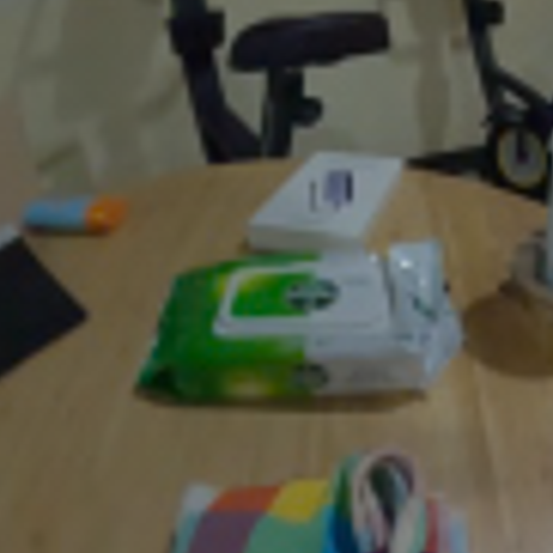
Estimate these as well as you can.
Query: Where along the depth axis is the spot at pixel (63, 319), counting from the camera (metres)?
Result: 0.43 metres
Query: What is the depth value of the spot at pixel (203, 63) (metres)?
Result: 1.39 metres
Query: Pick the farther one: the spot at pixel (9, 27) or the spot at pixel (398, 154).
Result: the spot at pixel (398, 154)
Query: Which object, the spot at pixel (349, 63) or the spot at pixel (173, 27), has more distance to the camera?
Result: the spot at pixel (349, 63)
